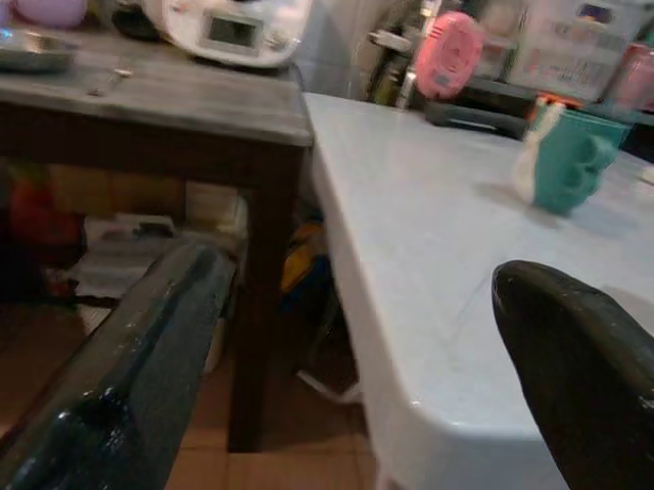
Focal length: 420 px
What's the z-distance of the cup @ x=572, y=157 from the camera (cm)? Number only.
38.0
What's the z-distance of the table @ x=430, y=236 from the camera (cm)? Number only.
32.5
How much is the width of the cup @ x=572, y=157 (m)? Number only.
0.081
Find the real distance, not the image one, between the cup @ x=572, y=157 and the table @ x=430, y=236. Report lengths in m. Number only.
0.171
